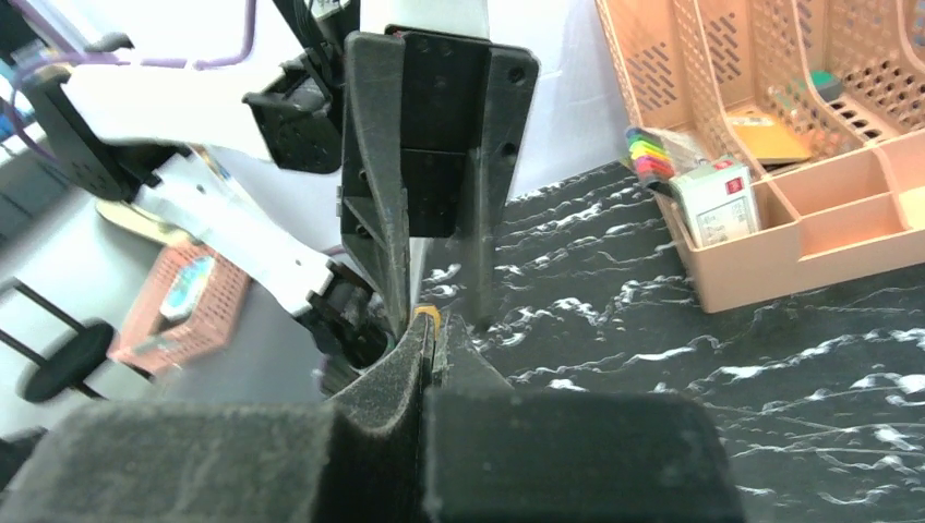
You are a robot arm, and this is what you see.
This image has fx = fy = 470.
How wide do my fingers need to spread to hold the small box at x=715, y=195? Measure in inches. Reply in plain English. The small box at x=715, y=195 is roughly 2.3 inches across.
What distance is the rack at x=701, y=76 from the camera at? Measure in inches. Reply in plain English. Along the camera's viewing axis, the rack at x=701, y=76 is 21.0 inches out.
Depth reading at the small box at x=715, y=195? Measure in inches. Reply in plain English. By my estimate, the small box at x=715, y=195 is 15.7 inches from the camera.
